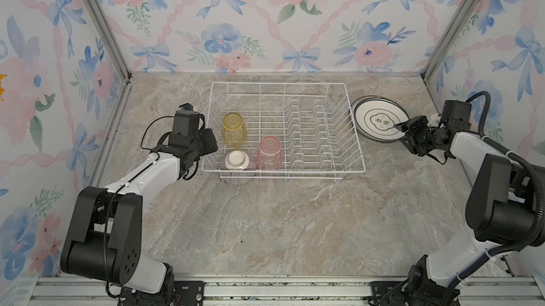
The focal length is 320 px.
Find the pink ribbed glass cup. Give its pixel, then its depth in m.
(270, 154), 0.876 m
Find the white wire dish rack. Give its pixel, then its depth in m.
(272, 131), 1.063 m
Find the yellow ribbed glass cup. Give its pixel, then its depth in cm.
(234, 133), 94.6 cm
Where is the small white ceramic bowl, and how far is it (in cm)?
(235, 159), 90.9 cm
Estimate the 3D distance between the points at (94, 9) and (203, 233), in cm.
76.8
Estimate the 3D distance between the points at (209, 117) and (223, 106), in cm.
18.0
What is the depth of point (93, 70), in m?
1.048
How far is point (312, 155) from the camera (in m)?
1.011
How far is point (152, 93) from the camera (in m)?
1.175
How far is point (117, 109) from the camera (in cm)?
118.2
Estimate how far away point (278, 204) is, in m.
0.907
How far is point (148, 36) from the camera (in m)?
1.133
